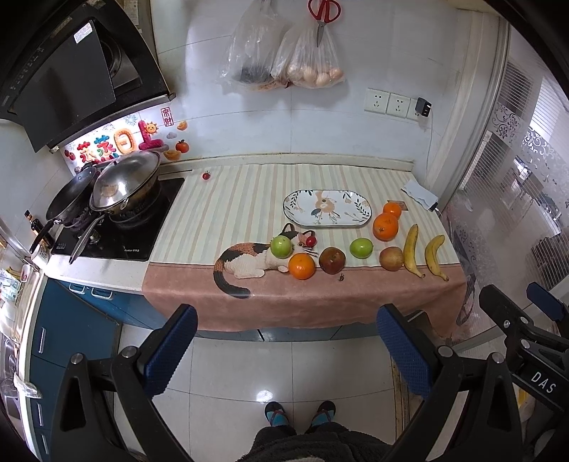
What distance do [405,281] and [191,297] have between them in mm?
575

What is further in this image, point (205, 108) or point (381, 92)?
point (205, 108)

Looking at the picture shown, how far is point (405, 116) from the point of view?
0.65 meters

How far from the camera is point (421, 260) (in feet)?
1.87

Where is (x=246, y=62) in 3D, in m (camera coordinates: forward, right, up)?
(0.433, -0.107, 0.479)

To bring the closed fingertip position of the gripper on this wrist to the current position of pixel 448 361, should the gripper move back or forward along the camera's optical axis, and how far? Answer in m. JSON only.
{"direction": "back", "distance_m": 0.071}

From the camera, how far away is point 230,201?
72.0cm

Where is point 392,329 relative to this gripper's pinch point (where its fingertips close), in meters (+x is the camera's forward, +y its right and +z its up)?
(-0.036, 0.053, -0.010)

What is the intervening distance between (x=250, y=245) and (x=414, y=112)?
786mm

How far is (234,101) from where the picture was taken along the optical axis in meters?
0.64

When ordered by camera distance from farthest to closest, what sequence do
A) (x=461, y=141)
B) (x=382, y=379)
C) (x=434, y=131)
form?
(x=382, y=379) > (x=434, y=131) > (x=461, y=141)

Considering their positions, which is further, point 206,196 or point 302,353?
point 302,353

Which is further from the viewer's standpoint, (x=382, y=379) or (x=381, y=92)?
(x=382, y=379)

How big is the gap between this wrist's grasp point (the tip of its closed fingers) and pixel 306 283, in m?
0.41

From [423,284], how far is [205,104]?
0.92m

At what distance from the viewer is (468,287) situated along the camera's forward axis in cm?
63.9

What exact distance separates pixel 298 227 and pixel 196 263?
1.030 feet

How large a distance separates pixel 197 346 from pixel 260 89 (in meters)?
1.33

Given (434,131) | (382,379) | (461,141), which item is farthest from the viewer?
(382,379)

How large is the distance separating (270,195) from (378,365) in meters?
1.12

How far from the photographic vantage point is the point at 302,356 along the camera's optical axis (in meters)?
1.11

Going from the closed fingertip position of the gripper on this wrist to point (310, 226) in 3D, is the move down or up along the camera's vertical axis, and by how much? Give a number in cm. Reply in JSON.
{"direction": "up", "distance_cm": 7.8}

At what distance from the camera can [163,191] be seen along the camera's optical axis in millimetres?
771

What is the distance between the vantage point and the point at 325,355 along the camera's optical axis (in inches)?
43.80

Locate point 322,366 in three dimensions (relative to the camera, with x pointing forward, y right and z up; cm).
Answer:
(107.7, 20.5, -70.2)

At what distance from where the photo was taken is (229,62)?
41.9cm

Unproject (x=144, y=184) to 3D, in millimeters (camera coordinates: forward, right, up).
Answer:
(565, -445, 179)
